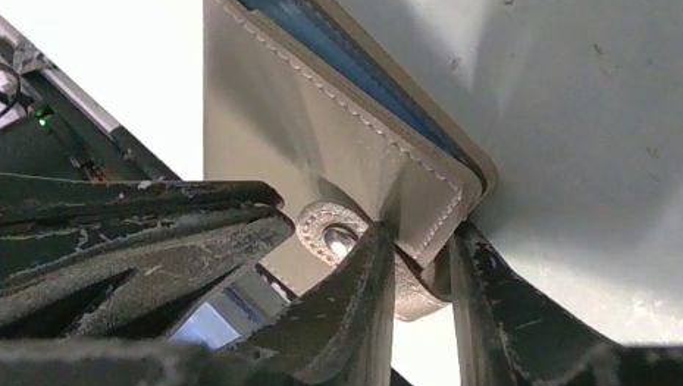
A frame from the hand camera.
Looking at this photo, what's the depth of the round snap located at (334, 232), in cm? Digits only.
16.0
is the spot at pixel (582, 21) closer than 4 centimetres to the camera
no
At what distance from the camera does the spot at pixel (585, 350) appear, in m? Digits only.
0.073
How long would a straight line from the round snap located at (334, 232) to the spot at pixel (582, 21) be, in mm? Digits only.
88
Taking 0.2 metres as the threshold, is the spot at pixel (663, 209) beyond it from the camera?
no
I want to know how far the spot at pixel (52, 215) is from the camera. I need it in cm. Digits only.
13.3
